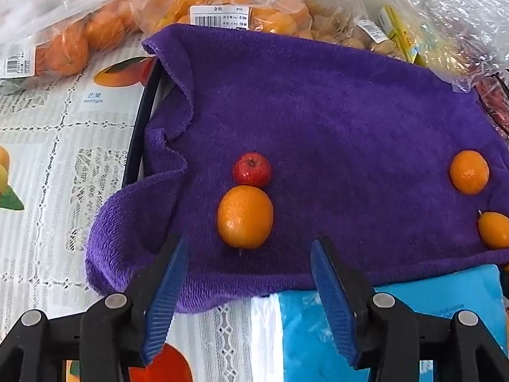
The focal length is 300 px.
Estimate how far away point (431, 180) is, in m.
0.230
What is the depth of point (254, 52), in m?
0.251
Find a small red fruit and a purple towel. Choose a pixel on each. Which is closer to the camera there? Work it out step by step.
Small red fruit: pixel (253, 168), depth ≈ 18.6 cm
Purple towel: pixel (360, 135), depth ≈ 24.2 cm
Comparison: 18.6 < 24.2
Answer: small red fruit
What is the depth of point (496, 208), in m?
0.215
